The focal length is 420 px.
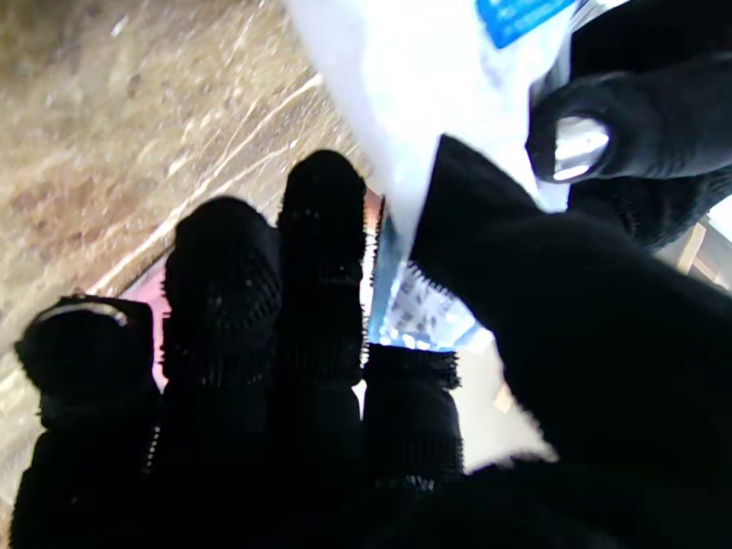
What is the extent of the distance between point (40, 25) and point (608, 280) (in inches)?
4.06

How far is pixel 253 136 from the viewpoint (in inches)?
7.28

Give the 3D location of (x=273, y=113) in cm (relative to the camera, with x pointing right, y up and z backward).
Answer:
(-4.2, 7.3, -18.5)

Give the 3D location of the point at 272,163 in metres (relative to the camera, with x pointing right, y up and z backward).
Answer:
(-0.054, 0.063, -0.232)

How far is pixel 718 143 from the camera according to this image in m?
0.11

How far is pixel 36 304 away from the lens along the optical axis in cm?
13.1

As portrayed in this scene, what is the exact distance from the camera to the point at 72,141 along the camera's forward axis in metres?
0.10

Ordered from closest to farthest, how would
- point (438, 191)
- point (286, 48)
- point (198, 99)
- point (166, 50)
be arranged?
point (438, 191) → point (166, 50) → point (198, 99) → point (286, 48)

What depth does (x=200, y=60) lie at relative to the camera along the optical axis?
116mm

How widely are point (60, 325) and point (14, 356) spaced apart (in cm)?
11.7

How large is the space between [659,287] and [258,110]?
15.7 centimetres

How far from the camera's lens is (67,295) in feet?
0.48

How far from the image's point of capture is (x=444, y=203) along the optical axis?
79 mm

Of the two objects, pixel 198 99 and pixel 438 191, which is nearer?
pixel 438 191

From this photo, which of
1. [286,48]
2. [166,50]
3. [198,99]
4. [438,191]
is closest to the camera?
[438,191]

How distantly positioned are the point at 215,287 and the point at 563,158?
0.08 meters

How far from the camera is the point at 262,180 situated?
0.777 ft

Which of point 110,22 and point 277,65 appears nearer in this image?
point 110,22

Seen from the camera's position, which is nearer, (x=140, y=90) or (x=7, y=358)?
(x=140, y=90)

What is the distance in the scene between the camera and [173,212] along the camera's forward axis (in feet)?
0.56

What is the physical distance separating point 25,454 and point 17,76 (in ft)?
0.91

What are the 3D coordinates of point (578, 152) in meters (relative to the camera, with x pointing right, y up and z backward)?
(0.048, 0.028, -0.103)

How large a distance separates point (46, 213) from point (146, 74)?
0.05 meters
